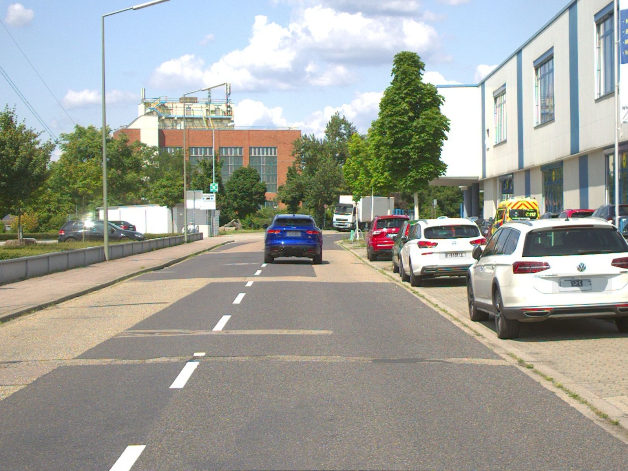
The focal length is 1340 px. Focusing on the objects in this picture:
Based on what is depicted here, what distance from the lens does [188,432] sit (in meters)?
9.43

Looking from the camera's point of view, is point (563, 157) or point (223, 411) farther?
point (563, 157)

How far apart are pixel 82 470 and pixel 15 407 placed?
3.01m

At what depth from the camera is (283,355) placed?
14475 mm

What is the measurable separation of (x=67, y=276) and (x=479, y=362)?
20.9 meters

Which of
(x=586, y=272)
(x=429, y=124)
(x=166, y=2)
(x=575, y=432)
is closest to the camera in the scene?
(x=575, y=432)

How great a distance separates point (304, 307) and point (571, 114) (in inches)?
1642

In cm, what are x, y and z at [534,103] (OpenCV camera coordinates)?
(1189, -709, 7248)

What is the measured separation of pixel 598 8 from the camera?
5508 cm

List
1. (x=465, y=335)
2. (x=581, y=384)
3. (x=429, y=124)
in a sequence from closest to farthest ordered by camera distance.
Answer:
(x=581, y=384) < (x=465, y=335) < (x=429, y=124)

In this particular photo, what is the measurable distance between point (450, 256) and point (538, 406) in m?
18.1

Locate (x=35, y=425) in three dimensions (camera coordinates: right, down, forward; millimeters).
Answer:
(-2042, 1385, 9858)

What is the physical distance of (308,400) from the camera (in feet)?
35.8

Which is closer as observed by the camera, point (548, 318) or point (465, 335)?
point (548, 318)

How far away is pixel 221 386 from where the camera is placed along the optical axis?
38.6 feet

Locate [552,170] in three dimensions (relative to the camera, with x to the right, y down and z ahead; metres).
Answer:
(12.23, -3.30, 69.04)

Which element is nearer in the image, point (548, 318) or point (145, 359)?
point (145, 359)

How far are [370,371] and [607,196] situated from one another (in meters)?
44.2

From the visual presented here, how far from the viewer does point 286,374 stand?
1281 cm

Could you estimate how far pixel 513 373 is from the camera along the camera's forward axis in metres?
13.4

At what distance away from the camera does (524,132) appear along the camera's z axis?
76841 millimetres

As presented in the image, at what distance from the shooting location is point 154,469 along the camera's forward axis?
8.14m

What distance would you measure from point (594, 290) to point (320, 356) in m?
3.78
